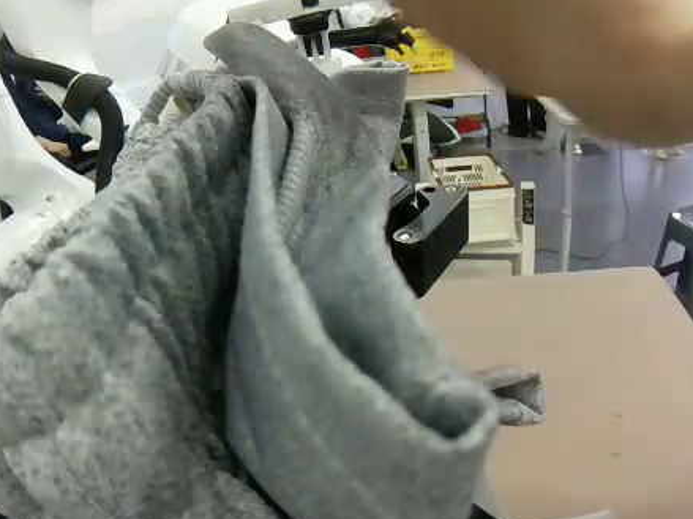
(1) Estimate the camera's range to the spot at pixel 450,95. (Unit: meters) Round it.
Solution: ~2.1 m
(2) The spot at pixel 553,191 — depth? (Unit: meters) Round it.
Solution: ~3.4 m
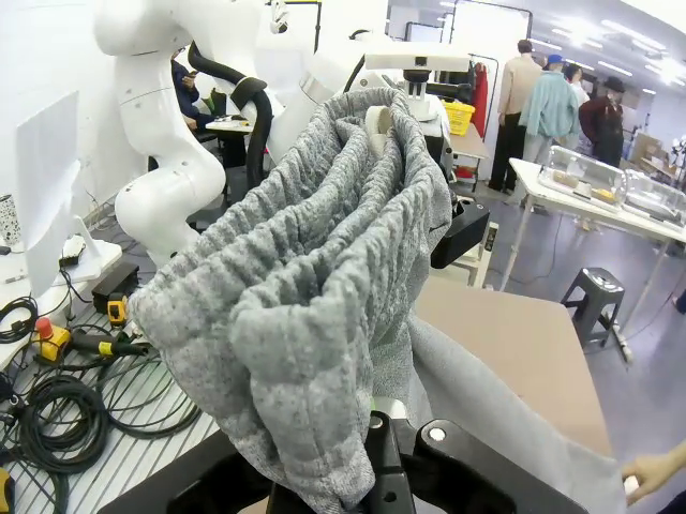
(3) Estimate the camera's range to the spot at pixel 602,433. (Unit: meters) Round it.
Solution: ~0.5 m
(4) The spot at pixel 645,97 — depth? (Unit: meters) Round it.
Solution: ~4.2 m
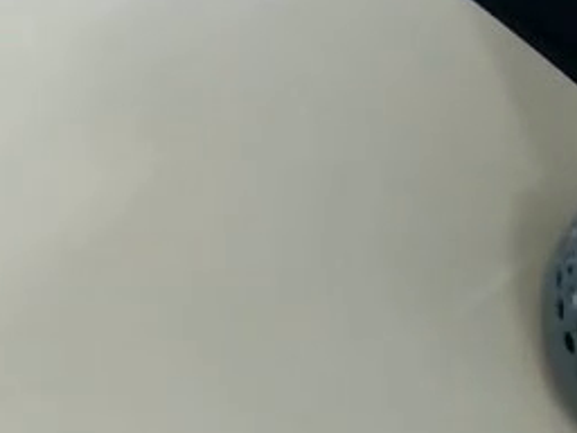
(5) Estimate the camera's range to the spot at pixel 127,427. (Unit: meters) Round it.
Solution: ~0.4 m
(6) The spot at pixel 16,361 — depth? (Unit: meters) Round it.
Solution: ~0.4 m
